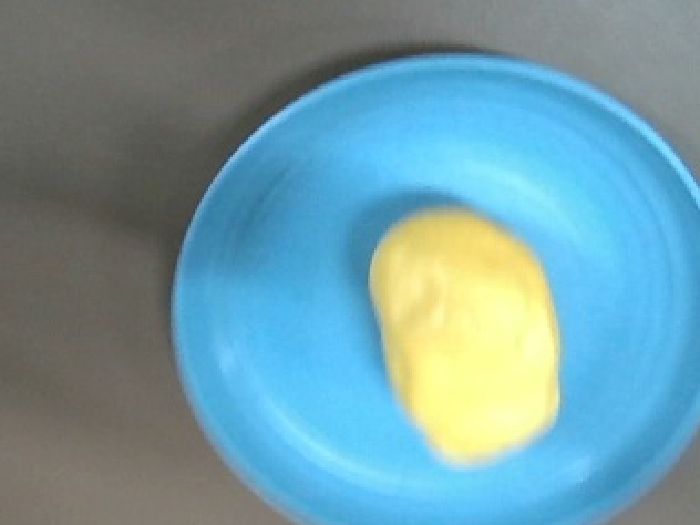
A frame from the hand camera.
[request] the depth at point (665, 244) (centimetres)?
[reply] 30.8cm
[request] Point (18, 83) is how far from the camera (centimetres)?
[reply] 31.6cm
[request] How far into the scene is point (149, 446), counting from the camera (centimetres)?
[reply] 36.4cm
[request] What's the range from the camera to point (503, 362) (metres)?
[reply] 0.282m
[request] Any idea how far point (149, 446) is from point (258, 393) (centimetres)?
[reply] 6.4cm
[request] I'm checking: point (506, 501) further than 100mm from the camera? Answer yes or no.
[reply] yes
